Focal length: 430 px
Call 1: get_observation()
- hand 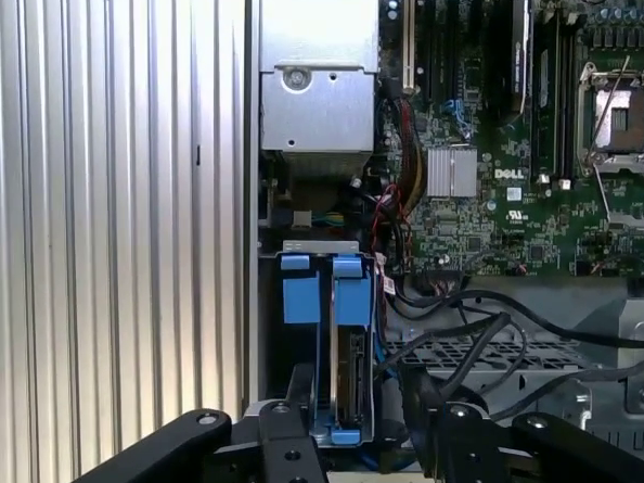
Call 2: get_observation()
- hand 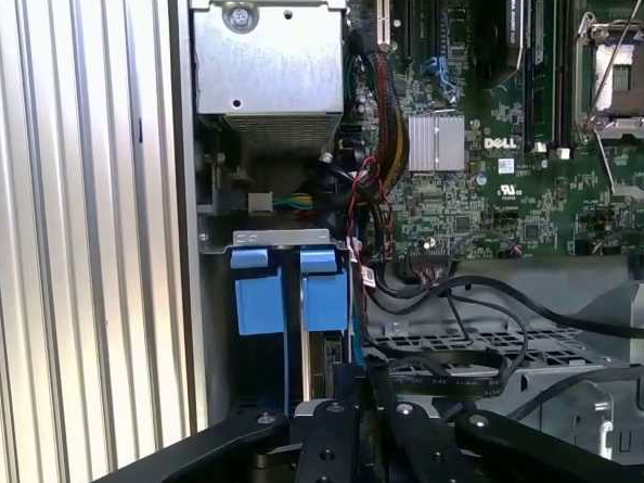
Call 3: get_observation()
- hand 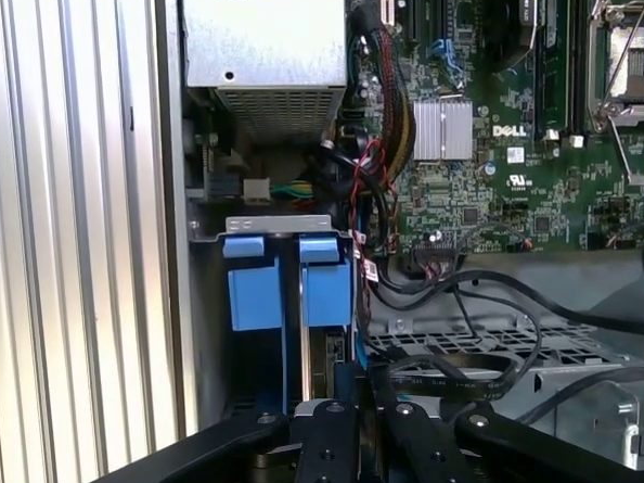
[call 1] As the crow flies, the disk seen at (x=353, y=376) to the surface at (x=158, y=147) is 27.7 cm.
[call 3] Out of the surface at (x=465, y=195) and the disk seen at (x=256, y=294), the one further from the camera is the surface at (x=465, y=195).
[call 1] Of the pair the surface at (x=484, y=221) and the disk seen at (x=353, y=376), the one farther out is the surface at (x=484, y=221).
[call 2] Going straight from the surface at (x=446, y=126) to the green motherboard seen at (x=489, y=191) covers 6.3 cm.
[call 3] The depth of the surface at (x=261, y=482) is 9.5 cm.
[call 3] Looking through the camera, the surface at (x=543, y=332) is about 32.3 cm away.
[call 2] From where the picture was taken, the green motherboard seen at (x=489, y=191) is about 34.3 cm away.
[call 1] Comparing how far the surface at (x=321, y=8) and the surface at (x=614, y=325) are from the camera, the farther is the surface at (x=614, y=325).
